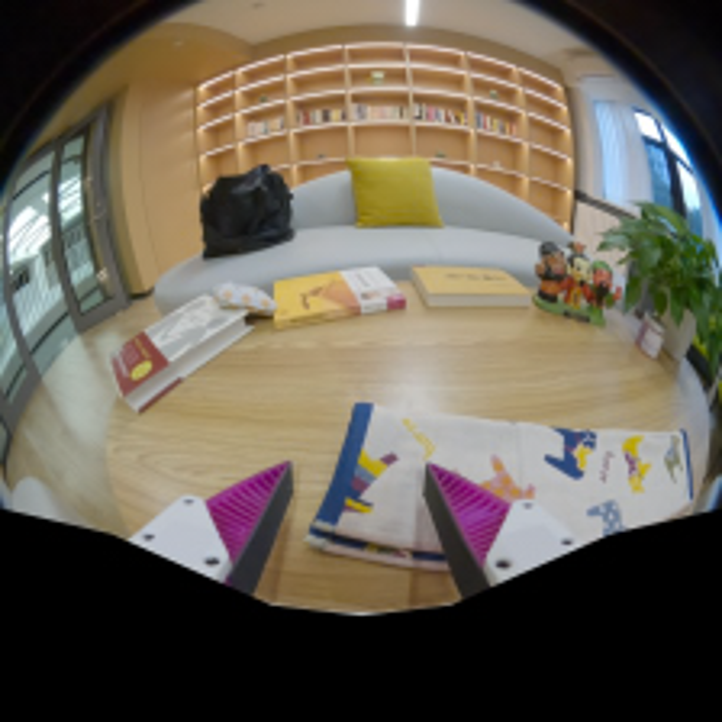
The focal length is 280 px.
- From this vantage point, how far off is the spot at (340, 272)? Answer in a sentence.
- From the viewpoint of this photo, the spot at (340, 272) is 517 millimeters away.
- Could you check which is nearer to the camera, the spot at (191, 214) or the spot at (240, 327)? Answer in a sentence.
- Between the spot at (240, 327) and the spot at (191, 214), the nearer to the camera turns out to be the spot at (240, 327).
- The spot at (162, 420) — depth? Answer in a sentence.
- The camera sees the spot at (162, 420) at a depth of 261 millimeters.
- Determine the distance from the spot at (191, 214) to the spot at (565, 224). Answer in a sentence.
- The 3D distance between the spot at (191, 214) and the spot at (565, 224) comes to 3863 millimeters.
